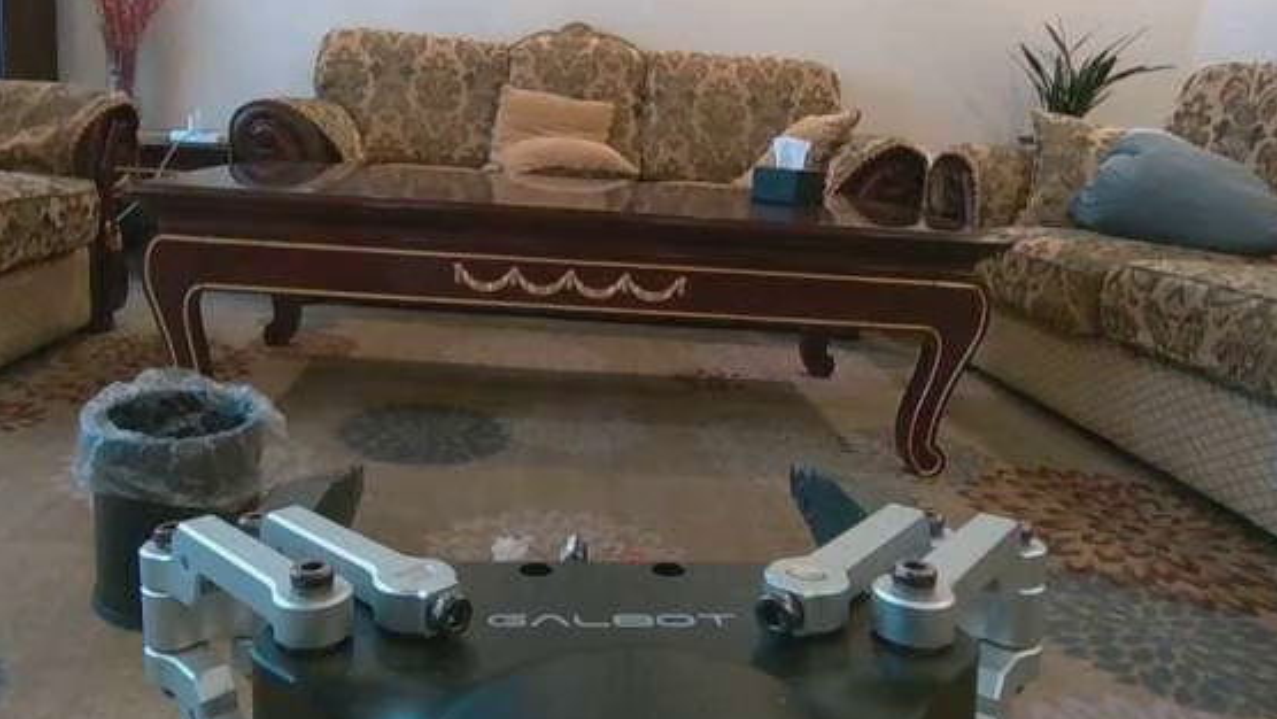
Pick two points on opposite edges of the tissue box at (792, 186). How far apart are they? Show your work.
Physical size ≈ 17.3 cm
Edge pixels: (752, 184), (823, 189)
Apparent size = sqrt((823 - 752)^2 + (189 - 184)^2) = 71 px
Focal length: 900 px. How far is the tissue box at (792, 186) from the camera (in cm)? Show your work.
Depth = focal length * physical size / apparent size = 900 * 17.3 / 71 = 219.3 cm
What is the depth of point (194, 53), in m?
3.780
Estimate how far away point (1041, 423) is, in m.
2.231
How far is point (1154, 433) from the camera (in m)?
1.871
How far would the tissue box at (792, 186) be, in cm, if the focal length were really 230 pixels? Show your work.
Depth = focal length * physical size / apparent size = 230 * 17.3 / 71 = 56.0 cm
